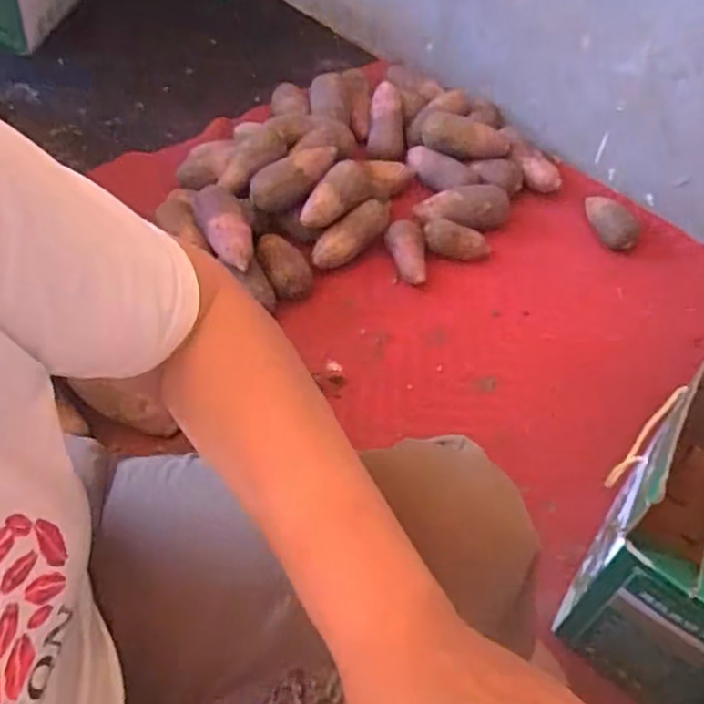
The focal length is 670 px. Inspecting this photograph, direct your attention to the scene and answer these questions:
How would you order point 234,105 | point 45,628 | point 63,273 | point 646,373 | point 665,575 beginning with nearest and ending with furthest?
point 63,273 < point 45,628 < point 665,575 < point 646,373 < point 234,105

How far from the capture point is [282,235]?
1088mm

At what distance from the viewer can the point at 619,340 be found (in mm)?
1040

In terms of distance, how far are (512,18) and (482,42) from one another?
10.6 centimetres

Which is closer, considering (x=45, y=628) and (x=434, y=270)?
(x=45, y=628)

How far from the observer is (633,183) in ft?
3.866

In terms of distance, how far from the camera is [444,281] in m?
1.097

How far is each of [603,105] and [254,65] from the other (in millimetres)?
729

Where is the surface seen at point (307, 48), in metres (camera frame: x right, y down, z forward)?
(-0.100, -0.683, 1.476)

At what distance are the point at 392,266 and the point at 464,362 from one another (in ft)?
0.656

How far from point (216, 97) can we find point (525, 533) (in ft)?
3.961

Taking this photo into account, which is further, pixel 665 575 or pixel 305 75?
pixel 305 75

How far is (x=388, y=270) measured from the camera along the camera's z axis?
1.091 m

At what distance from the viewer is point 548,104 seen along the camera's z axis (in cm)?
119.4

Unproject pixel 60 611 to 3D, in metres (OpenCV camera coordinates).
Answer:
(-0.135, 0.120, 0.322)

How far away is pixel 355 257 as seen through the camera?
3.580 ft

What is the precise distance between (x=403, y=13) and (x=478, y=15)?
169mm

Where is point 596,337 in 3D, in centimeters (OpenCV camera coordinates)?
(38.6, -2.4, 105.2)

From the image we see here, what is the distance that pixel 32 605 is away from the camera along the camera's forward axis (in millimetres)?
303

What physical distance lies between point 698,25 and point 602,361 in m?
0.516

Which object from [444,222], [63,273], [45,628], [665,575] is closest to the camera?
[63,273]

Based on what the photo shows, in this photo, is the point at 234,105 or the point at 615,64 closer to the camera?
the point at 615,64

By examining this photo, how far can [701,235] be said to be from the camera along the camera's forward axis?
44.75 inches
